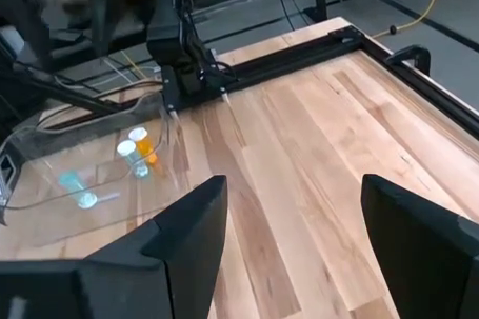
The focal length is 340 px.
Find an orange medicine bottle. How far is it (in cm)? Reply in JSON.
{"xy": [139, 138], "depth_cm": 54.7}
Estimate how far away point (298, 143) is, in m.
0.553
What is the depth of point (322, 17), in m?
2.881
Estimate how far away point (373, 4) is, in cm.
302.0
